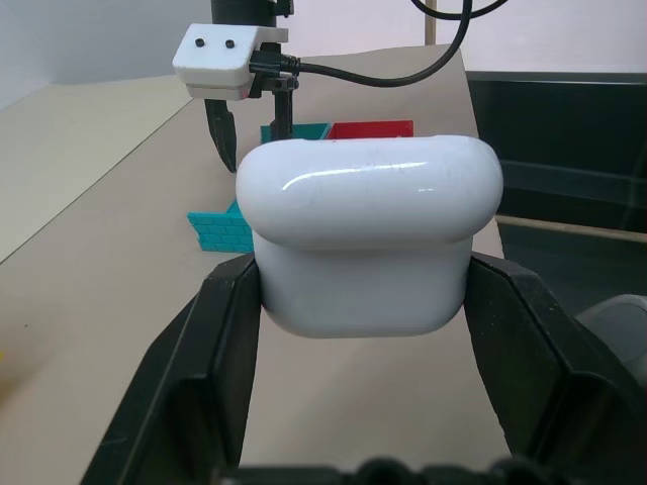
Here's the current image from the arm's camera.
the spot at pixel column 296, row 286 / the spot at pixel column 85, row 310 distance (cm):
23.2
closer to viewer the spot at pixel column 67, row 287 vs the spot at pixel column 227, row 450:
spot at pixel column 227, row 450
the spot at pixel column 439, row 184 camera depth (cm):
7.1
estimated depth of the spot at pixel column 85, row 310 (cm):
26.2
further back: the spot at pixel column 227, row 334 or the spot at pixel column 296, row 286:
spot at pixel column 296, row 286
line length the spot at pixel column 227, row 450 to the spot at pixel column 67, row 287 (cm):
27.4
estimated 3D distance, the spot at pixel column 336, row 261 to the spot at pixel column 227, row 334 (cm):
2.8
